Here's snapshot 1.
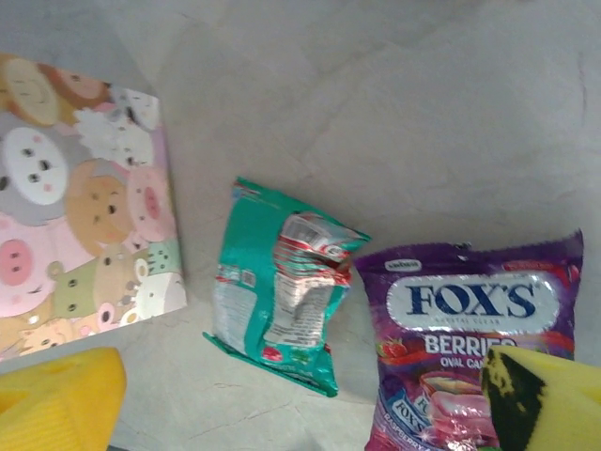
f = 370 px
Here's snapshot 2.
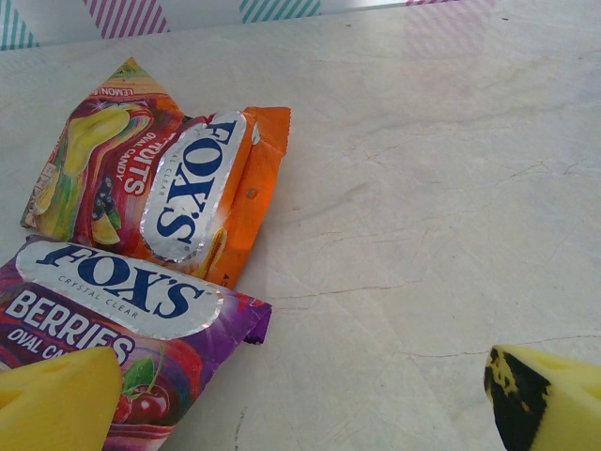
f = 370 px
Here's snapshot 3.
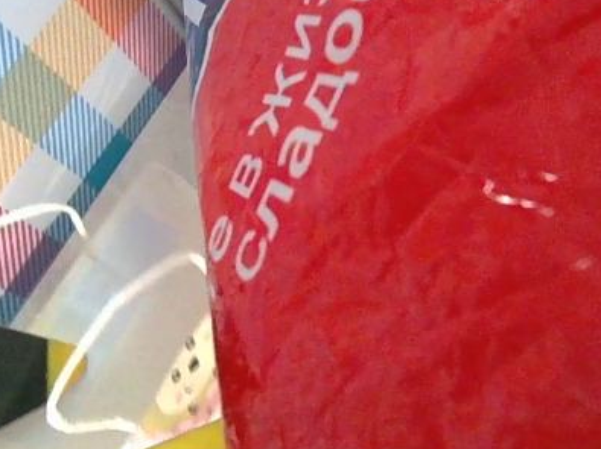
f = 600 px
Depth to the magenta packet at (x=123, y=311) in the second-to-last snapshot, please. roughly 5.9 inches
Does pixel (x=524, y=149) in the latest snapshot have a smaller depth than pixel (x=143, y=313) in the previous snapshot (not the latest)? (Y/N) Y
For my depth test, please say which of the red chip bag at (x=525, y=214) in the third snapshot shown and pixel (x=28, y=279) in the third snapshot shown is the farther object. pixel (x=28, y=279) in the third snapshot shown
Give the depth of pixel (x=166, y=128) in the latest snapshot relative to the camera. roughly 32.4 inches
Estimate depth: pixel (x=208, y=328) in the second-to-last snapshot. roughly 5.7 inches
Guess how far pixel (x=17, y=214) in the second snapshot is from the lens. roughly 9.8 inches
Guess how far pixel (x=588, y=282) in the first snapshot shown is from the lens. roughly 8.9 inches
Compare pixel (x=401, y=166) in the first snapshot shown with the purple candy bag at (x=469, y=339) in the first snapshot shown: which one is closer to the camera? the purple candy bag at (x=469, y=339) in the first snapshot shown
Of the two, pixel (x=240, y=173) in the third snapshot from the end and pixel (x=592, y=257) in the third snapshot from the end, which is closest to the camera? pixel (x=592, y=257) in the third snapshot from the end
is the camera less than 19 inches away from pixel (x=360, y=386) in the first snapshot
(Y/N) Y
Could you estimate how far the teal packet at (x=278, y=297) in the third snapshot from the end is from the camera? roughly 10.7 inches
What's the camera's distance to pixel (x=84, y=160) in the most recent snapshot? roughly 33.5 inches
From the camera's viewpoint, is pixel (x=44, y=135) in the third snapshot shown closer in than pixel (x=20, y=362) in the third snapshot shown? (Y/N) N
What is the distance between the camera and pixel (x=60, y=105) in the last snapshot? roughly 31.5 inches
